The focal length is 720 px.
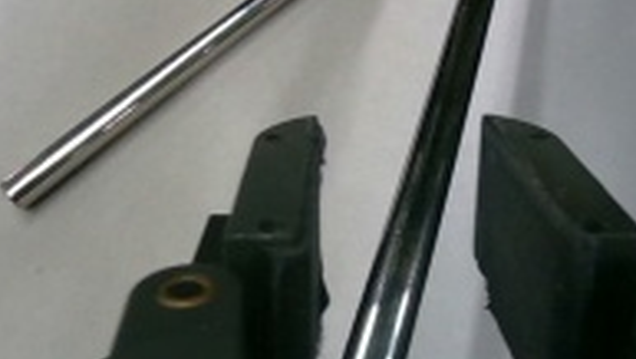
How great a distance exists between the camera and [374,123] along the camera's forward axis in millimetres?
177

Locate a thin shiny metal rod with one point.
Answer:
(420, 209)

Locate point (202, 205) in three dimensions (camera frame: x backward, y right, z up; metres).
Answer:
(-0.170, -0.027, -0.006)

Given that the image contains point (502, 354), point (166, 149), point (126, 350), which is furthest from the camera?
point (166, 149)

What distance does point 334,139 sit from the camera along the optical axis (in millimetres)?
176

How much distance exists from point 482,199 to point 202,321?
5.3 cm

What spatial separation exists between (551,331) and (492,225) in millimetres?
23

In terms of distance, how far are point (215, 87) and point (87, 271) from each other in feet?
0.178

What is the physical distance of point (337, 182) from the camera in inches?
6.75

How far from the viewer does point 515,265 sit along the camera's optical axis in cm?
9.0

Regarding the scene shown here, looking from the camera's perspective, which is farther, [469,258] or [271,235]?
[469,258]

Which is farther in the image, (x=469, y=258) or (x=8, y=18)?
(x=8, y=18)

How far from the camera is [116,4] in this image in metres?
0.193

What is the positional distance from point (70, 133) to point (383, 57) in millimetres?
80

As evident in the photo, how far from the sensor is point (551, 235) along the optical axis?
0.077 meters

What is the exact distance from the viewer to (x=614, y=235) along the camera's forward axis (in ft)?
0.234

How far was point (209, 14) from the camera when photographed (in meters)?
0.191

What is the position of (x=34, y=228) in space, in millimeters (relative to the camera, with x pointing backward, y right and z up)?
(-169, -65, -11)
